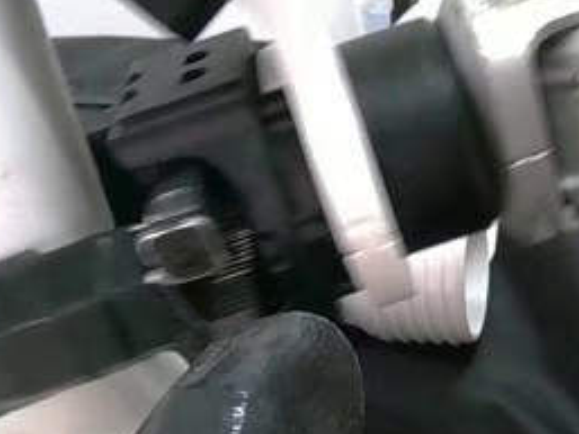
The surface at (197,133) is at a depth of 17.9 cm.
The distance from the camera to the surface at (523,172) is 18.1 cm.
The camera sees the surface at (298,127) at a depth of 17.5 cm.
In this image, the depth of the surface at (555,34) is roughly 17.4 cm.
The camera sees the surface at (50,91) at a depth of 19.5 cm.
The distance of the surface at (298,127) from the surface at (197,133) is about 2.0 cm.
